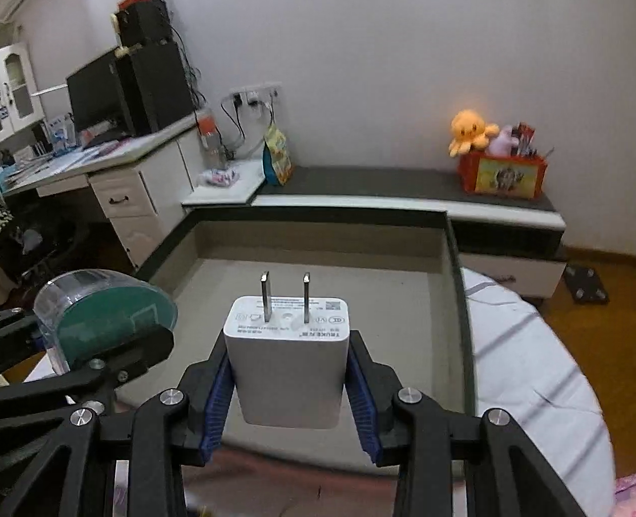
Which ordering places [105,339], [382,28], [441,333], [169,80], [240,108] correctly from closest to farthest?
[105,339], [441,333], [382,28], [169,80], [240,108]

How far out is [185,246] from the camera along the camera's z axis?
1.038 ft

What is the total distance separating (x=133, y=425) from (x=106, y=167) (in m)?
1.187

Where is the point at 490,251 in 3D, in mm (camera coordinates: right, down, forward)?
(595, -24, 954)

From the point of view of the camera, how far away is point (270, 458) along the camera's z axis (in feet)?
0.406

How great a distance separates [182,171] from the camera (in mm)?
1106

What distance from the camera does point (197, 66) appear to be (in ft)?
3.585

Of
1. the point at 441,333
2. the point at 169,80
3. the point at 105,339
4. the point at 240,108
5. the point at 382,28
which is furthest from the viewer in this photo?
the point at 240,108

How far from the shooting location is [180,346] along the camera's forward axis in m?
0.239

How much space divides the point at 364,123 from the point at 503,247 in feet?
2.276

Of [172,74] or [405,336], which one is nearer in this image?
[405,336]

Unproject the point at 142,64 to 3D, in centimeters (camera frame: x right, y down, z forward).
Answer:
(-62.4, -72.3, 84.5)

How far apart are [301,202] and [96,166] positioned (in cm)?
77.7

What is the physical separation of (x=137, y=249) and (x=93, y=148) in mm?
620

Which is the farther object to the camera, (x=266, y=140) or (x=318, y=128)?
(x=318, y=128)

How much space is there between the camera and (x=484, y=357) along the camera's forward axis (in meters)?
0.202

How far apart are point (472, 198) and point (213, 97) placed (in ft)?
3.683

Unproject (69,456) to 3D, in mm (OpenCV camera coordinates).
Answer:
(-58, 48, 45)

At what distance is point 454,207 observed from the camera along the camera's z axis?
0.939 m

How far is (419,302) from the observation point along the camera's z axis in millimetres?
257

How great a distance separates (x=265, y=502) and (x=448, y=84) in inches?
49.06

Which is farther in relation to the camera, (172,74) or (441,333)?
(172,74)

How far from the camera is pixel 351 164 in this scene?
4.136ft
